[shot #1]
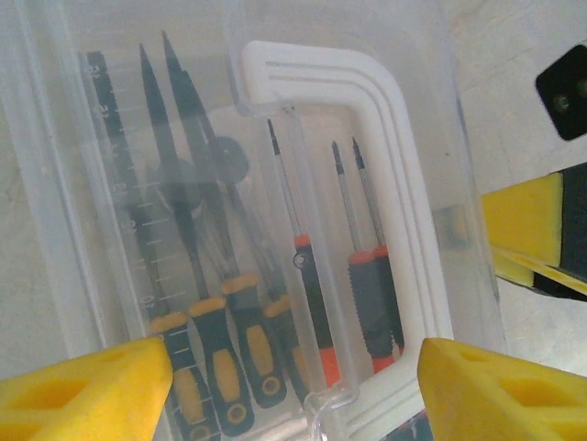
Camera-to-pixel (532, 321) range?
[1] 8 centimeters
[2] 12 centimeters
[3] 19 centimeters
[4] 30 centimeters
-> [4]
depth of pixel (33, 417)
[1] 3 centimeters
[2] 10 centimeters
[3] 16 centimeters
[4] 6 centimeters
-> [4]
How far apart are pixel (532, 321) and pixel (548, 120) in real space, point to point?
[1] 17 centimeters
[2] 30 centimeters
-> [1]
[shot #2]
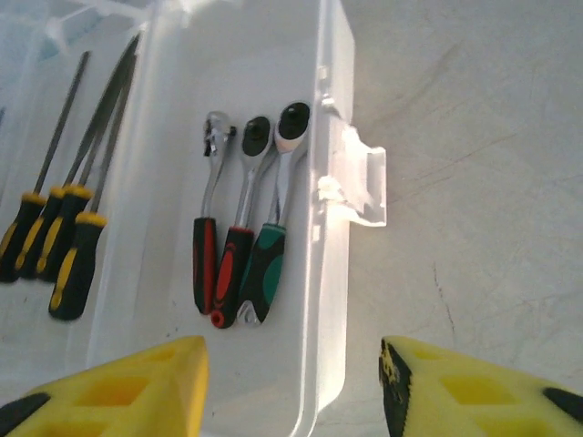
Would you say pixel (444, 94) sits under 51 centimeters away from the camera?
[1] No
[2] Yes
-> [2]
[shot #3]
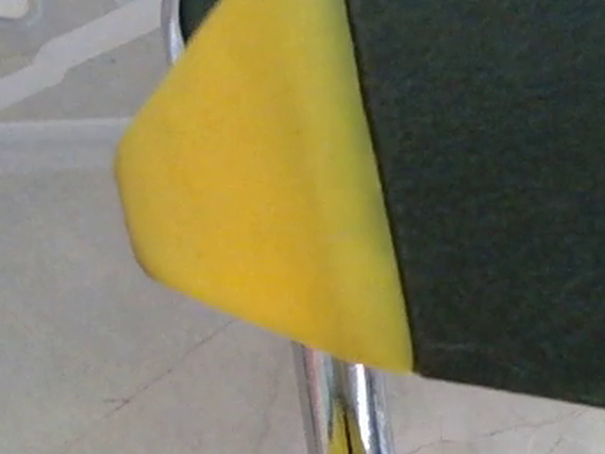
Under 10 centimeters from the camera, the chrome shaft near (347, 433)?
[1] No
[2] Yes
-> [2]
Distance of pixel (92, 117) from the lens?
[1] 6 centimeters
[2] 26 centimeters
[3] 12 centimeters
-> [2]
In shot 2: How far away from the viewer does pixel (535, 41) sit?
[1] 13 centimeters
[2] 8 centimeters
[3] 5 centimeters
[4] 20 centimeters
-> [4]
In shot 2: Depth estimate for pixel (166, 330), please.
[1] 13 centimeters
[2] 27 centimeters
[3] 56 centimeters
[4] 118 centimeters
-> [2]
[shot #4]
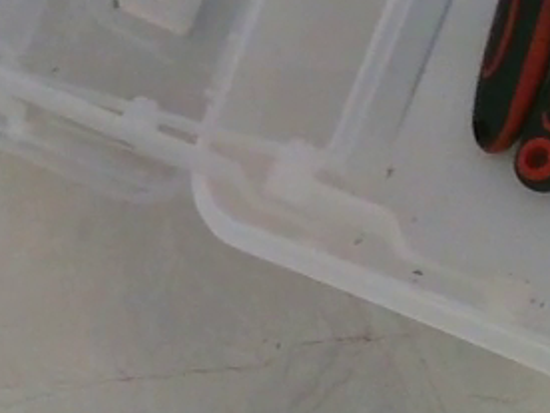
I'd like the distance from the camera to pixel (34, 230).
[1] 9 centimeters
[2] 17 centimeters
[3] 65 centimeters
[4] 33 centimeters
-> [4]
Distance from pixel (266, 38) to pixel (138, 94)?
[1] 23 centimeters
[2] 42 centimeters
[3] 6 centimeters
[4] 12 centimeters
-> [4]
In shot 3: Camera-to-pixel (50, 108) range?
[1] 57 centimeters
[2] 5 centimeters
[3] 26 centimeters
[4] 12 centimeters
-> [3]
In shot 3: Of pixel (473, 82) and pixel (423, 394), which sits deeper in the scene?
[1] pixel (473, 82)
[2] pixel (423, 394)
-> [2]
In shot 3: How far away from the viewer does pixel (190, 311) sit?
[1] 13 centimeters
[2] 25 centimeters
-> [2]
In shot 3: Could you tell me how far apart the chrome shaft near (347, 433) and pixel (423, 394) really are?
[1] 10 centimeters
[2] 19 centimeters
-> [2]
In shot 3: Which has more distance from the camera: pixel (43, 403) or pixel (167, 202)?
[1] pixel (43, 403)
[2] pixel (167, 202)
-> [1]
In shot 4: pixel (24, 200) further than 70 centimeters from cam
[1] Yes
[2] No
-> [2]
